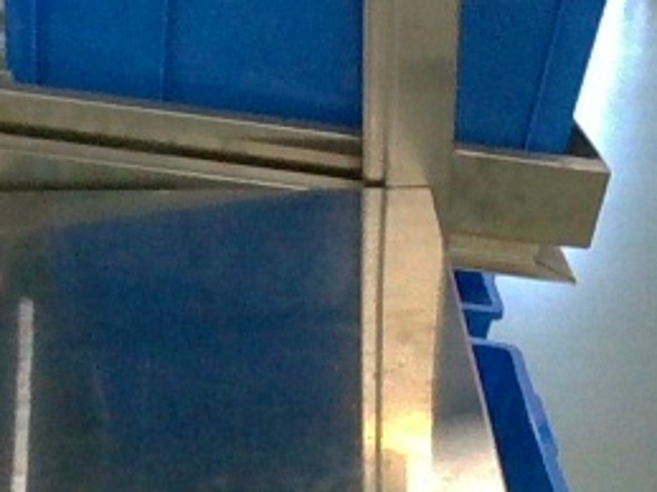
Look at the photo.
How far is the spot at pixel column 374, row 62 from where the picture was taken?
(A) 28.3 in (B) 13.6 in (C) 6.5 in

A

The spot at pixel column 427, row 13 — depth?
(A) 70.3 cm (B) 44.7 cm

A

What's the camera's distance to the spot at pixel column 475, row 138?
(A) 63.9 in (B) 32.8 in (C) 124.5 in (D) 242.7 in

B

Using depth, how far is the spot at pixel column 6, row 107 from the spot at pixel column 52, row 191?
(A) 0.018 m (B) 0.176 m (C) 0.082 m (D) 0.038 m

C

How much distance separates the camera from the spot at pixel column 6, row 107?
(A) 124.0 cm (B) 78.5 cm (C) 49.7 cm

B

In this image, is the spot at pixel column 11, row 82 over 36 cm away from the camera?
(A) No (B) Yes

B

